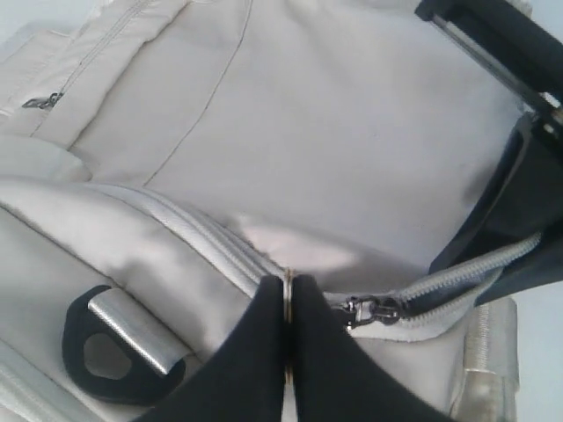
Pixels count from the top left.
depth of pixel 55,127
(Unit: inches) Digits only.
12.7

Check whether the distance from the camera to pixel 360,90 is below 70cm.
yes

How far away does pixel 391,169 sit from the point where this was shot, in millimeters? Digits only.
316

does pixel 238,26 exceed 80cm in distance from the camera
no

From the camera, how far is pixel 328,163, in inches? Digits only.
12.5

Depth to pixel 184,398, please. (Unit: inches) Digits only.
2.5

